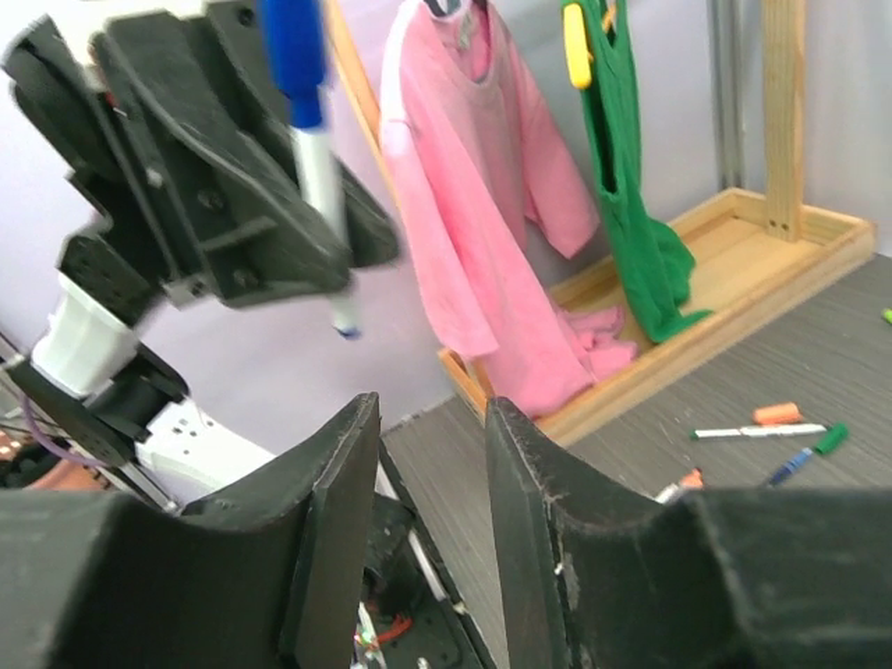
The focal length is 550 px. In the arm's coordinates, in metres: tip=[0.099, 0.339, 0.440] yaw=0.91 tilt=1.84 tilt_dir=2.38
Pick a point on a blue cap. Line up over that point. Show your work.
Blue cap: pixel (286, 34)
Going straight down, the gripper lands: below the picture
Offset right in the picture ≈ -0.001 m
Offset up in the picture ≈ 0.029 m
Picture right, in the arm's axes = (cos(yaw), sin(yaw)) = (cos(0.91), sin(0.91)) = (0.614, 0.790)
Picture up, in the arm's axes = (-sin(yaw), cos(yaw)) = (-0.790, 0.614)
Move = offset right × picture right + offset up × picture up = -0.001 × (0.614, 0.790) + 0.029 × (-0.790, 0.614) = (-0.024, 0.017) m
New position = tip + move = (0.099, 0.339) + (-0.024, 0.017) = (0.075, 0.356) m
Length of the move = √((-0.024)² + 0.017²) = 0.029 m
Already lined up (within 0.02 m)? 0.029 ≥ 0.02, so no
